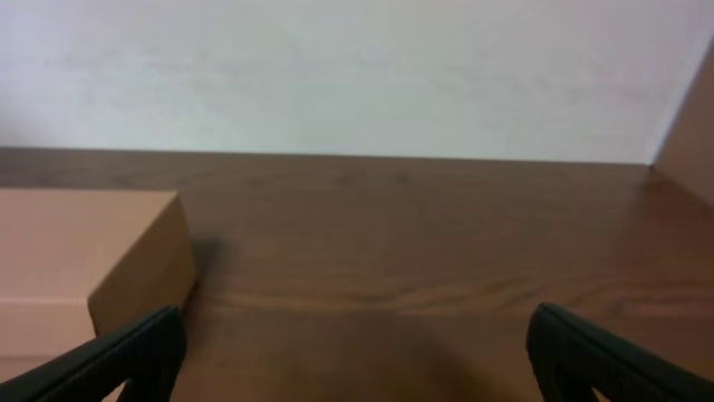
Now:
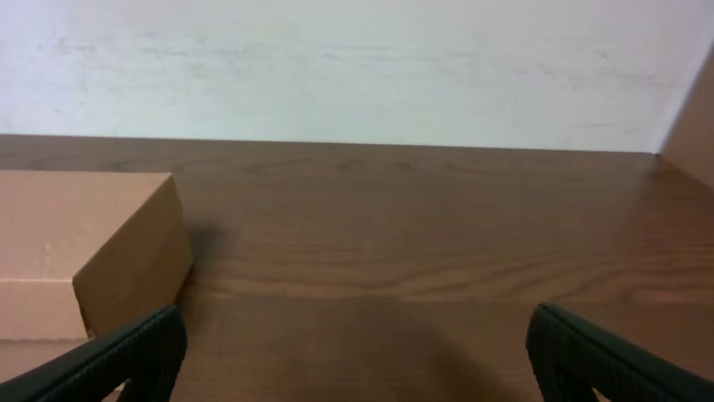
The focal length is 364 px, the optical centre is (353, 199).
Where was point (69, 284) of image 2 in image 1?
[84, 304]
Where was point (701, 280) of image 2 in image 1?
[690, 291]
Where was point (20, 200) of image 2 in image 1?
[30, 220]
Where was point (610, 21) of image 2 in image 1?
[601, 37]
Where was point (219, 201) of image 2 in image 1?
[220, 214]
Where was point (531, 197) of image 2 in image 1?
[526, 208]
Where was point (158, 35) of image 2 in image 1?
[160, 50]
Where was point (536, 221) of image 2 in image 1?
[531, 233]
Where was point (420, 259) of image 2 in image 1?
[418, 272]
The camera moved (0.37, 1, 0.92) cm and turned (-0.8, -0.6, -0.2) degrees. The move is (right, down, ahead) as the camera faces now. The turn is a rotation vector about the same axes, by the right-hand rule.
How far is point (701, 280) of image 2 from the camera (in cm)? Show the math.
In image 1: (690, 291)
Lens distortion: small
Without the rotation = (690, 291) rotated by (0.8, 0.6, 0.2) degrees = (696, 288)
Disparity in y = 288 - 280 = 8 px, too small to triangulate
Depth by eye ≈ 36.3 cm
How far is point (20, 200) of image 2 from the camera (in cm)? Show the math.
In image 1: (30, 220)
Lens distortion: small
Without the rotation = (30, 220) rotated by (0.8, 0.6, 0.2) degrees = (37, 214)
Disparity in x = 37 - 20 = 17 px
Pixels from centre = 37 - 353 = -316 px
Depth = (focal length · move right - pixels from centre · move ahead) / disparity = (364 · 0.37 - (-316) · 0.92) / 17 = (134.68 - (-290.72)) / 17 = 425.4 / 17 = 25.0 cm
